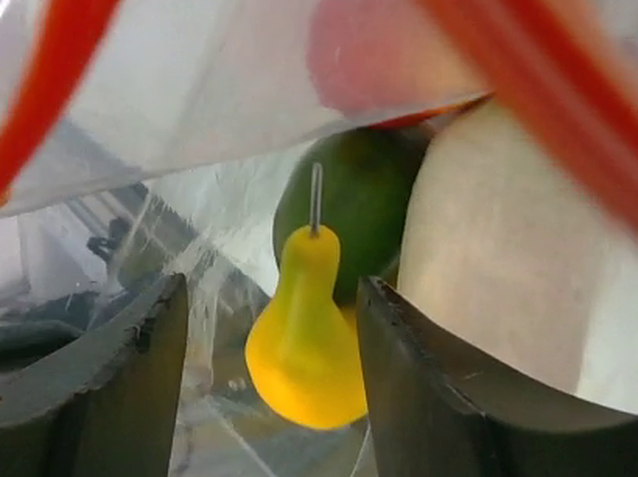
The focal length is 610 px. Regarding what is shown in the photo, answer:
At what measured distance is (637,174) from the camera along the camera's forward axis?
0.207m

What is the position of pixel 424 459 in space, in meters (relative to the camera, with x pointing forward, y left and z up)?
(0.084, -0.014, -0.030)

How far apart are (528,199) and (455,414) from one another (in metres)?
0.156

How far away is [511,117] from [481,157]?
0.017m

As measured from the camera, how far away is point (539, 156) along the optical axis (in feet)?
0.691

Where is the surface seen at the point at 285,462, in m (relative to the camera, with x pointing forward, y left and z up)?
(0.492, 0.028, -0.179)

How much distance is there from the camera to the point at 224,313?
0.476 metres

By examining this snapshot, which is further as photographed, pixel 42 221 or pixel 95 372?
pixel 42 221

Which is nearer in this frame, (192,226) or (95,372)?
(95,372)

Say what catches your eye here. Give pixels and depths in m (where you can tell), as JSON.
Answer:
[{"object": "green fruit", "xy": [363, 188], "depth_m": 0.227}, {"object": "white radish", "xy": [503, 244]}, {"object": "yellow pear", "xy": [308, 331]}]

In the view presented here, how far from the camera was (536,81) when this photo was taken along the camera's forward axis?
202 mm

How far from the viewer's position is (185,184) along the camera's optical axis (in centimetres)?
45.6

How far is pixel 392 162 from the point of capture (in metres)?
0.231

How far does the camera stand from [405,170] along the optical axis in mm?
231

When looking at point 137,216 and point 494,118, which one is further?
point 137,216

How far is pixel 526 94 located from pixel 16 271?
71.2 centimetres

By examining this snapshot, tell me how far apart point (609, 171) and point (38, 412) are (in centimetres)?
19.4

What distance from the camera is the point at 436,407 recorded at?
3.03 inches
